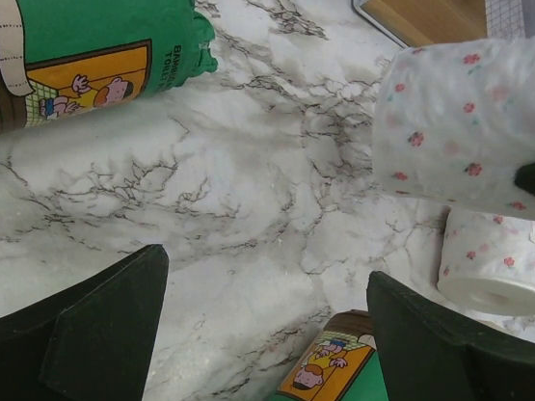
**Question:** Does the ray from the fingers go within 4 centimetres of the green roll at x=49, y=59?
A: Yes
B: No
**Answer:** B

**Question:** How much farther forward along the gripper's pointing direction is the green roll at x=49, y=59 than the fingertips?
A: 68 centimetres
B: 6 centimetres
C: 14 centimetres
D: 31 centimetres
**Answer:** B

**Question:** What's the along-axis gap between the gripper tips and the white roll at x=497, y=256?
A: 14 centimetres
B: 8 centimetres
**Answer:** A

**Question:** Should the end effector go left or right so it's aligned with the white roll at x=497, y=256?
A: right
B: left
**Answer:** A

